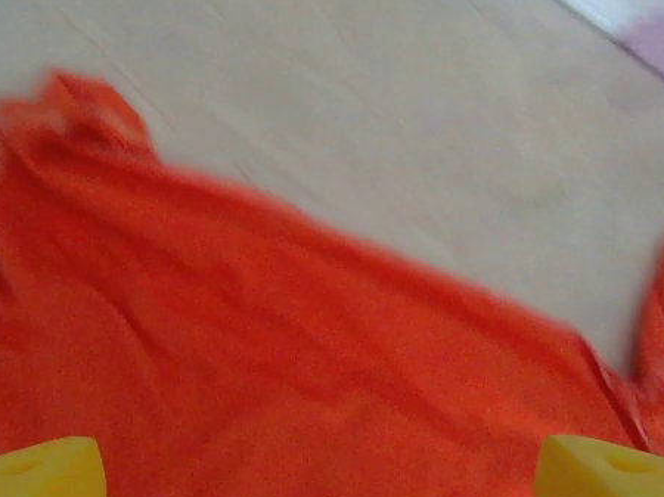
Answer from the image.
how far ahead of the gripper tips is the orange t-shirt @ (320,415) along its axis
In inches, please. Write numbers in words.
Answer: six inches
